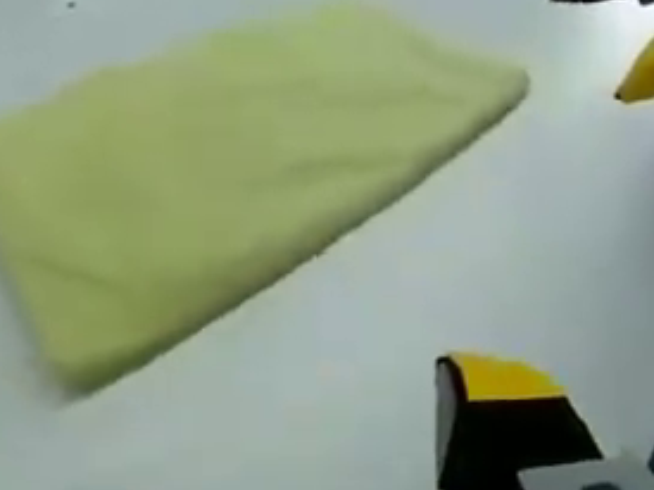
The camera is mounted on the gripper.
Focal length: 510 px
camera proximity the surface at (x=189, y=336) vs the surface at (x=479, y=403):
surface at (x=479, y=403)
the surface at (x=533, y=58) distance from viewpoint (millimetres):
399
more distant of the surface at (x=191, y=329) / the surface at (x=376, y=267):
surface at (x=376, y=267)
